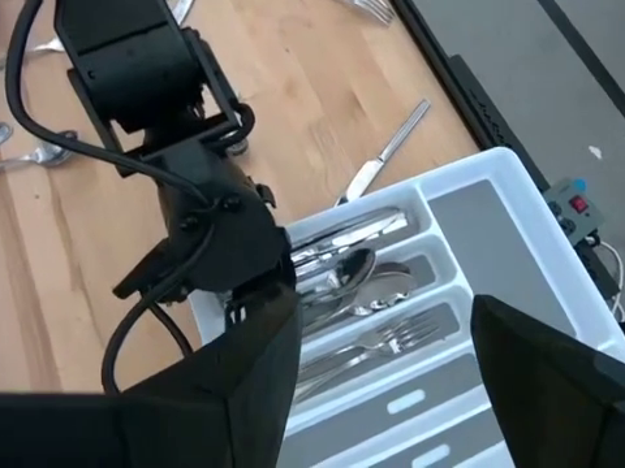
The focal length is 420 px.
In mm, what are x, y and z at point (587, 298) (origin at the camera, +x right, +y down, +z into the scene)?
(292, 68, 420)

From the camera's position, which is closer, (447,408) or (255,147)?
(447,408)

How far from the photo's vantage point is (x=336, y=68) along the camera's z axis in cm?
56.3

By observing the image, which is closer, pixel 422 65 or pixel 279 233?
pixel 279 233

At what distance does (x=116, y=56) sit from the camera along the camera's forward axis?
0.817ft

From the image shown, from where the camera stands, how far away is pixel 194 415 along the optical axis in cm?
4.8

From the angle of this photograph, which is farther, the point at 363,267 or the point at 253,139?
the point at 253,139

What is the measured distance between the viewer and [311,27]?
584mm

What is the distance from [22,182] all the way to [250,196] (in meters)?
0.402

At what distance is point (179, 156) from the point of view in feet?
0.837

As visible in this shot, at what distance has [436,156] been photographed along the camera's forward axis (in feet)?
1.708

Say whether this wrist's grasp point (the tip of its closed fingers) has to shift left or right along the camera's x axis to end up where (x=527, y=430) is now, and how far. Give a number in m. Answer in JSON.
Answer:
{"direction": "right", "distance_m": 0.021}

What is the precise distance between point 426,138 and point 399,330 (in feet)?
0.813

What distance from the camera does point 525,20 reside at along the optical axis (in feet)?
5.605

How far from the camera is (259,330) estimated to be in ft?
0.269

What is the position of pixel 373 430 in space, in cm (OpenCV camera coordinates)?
(6.2, 20.0, 42.1)

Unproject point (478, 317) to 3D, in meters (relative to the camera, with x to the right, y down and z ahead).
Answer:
(0.041, 0.021, 0.100)

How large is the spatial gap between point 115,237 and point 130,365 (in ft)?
0.470

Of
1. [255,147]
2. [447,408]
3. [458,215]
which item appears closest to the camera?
[447,408]

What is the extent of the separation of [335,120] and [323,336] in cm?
27.1

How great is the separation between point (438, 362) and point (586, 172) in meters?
1.422

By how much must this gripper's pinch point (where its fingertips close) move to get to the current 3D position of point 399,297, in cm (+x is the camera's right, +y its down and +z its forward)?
(7.0, 4.6, 32.4)

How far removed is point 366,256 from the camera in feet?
1.475

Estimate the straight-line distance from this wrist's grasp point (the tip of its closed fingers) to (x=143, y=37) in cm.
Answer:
22.9

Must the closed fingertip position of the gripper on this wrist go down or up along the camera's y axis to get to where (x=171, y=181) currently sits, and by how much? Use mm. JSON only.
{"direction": "up", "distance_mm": 48}

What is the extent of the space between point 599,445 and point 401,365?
397 mm

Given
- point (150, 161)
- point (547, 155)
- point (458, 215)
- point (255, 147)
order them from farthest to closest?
point (547, 155)
point (255, 147)
point (458, 215)
point (150, 161)
